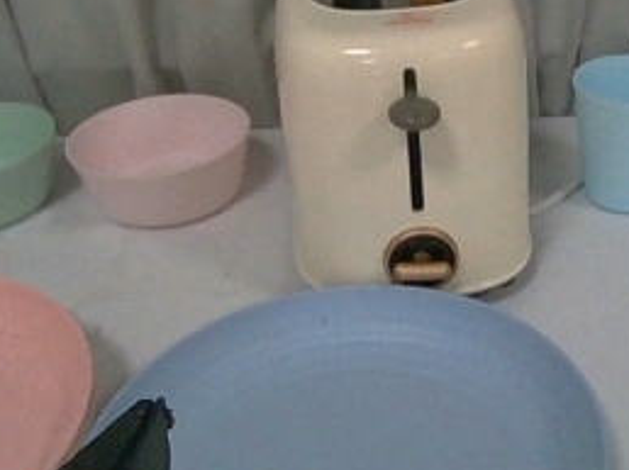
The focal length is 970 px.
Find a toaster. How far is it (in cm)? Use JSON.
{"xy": [403, 96], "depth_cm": 46.8}
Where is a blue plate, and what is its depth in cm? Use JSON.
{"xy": [391, 466], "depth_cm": 43.8}
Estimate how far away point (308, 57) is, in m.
0.472
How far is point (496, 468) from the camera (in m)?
0.435
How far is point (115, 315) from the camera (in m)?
0.548
